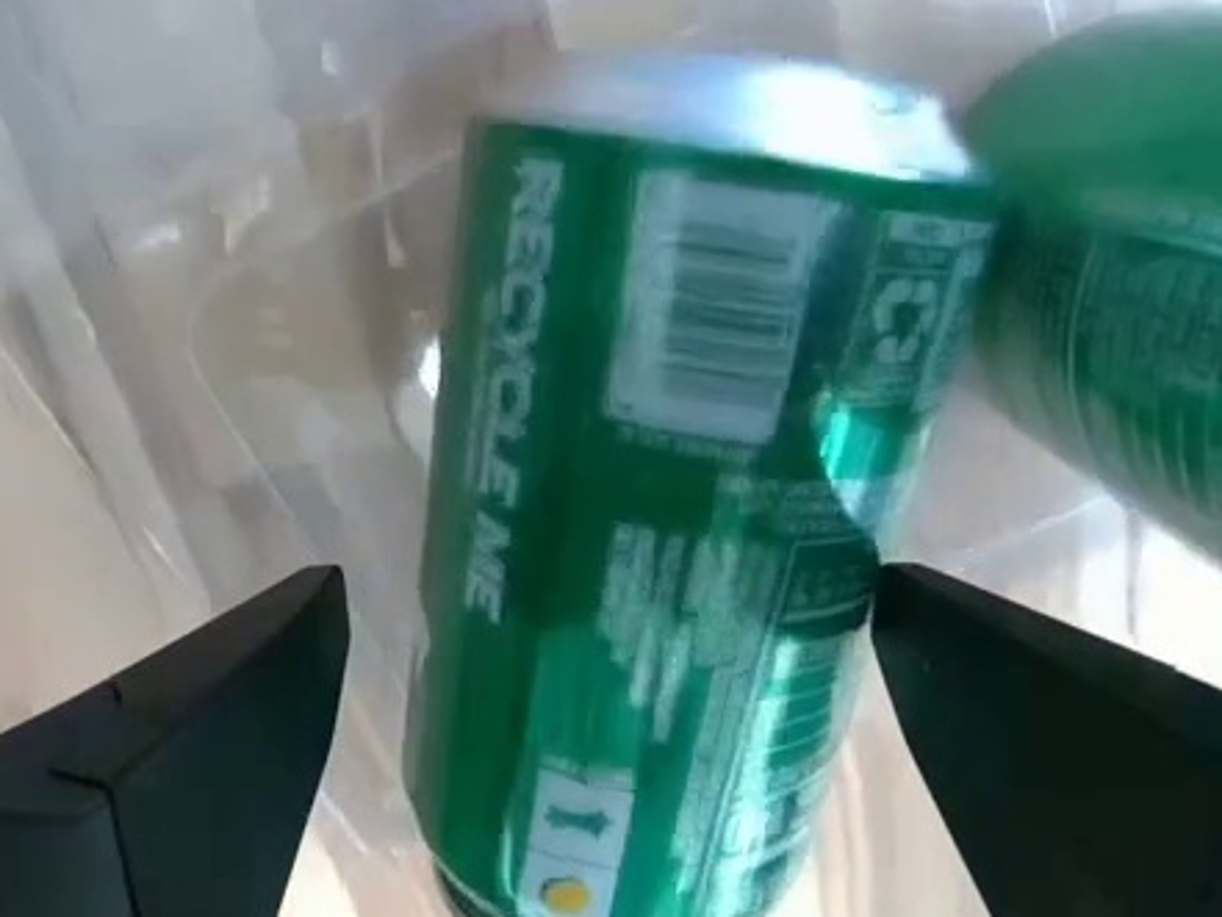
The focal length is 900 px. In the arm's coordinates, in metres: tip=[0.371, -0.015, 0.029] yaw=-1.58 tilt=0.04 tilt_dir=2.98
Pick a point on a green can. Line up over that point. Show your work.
Green can: at (674, 475)
Spot straight below the gripper: (623, 602)
Error right in the image ≈ 0.002 m
Error up in the image ≈ 0.025 m
Image right, in the arm's axes = (cos(yaw), sin(yaw)) = (cos(-1.58), sin(-1.58)) = (-0.009, -1.000)
Image up, in the arm's axes = (-sin(yaw), cos(yaw)) = (1.000, -0.009)
Move = error right × image right + error up × image up = 0.002 × (-0.009, -1.000) + 0.025 × (1.000, -0.009) = (0.025, -0.002) m
New position = tip + move = (0.371, -0.015) + (0.025, -0.002) = (0.396, -0.017) m
Distance to move = √(0.025² + (-0.002)²) = 0.025 m
Already lined up (within 0.02 m)? 0.025 ≥ 0.02, so no
